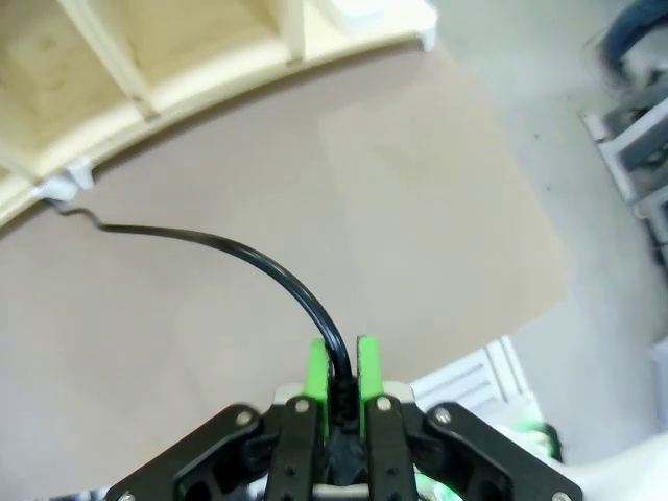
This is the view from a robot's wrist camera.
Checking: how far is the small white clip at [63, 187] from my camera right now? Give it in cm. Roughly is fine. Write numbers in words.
Forty-three centimetres
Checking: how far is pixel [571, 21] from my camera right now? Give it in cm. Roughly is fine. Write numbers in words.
One hundred seventy-three centimetres
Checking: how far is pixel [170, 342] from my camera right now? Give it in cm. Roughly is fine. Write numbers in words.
Forty-one centimetres
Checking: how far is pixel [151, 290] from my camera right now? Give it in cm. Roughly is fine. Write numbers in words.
Forty-two centimetres
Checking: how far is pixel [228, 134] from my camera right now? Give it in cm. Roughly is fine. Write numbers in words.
Forty-seven centimetres
